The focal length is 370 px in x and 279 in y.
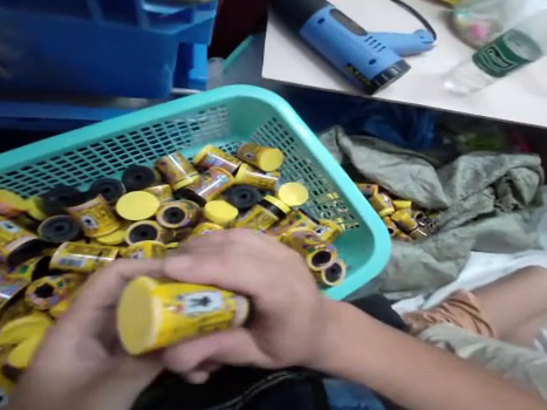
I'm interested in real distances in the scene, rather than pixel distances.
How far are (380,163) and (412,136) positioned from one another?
0.105m

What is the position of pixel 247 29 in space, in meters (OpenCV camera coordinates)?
(-0.052, -0.477, 0.688)

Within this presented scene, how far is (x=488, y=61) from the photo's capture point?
0.436 metres

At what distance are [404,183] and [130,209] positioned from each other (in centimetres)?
48.4

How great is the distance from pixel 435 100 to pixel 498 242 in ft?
1.223

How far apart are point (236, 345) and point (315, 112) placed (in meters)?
0.604

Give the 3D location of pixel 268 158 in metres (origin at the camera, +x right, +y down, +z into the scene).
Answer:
(-0.003, -0.065, 0.374)

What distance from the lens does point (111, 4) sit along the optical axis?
0.198 meters

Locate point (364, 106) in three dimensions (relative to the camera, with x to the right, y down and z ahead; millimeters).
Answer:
(174, -247, 646)

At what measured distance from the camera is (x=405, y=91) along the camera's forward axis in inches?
19.99

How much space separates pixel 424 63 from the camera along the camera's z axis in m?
0.518

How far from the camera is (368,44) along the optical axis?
16.11 inches

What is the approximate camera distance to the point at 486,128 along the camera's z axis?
86.6 centimetres

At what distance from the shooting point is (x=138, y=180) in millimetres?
358

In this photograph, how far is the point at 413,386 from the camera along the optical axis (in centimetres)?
25.7

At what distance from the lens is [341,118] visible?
67.6cm
